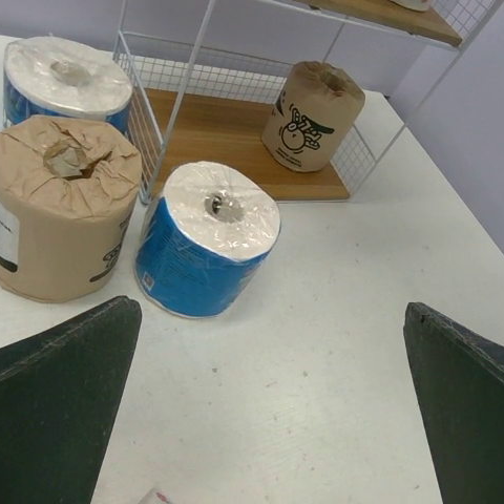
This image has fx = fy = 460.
1. From the camera's view, which of the two is not the rightmost: the blue-wrapped paper towel roll at column 211, row 226 or the brown roll at column 63, row 162?
The brown roll.
2. Loading items starting from the right side of the image, is the blue-wrapped paper towel roll at column 211, row 226 loaded before or after the brown roll at column 63, row 162?
Before.
